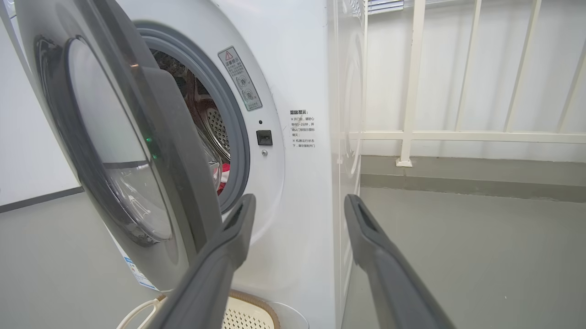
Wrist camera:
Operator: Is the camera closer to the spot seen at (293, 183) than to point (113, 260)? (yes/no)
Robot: Yes.
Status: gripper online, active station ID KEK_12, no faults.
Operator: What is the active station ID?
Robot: KEK_12
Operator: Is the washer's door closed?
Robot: No, it's open.
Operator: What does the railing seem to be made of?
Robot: It seems to be made of white-painted metal.
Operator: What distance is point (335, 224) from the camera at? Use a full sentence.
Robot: Looking through the camera, point (335, 224) is about 336 mm away.
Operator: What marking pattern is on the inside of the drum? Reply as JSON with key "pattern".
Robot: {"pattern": "small round holes"}
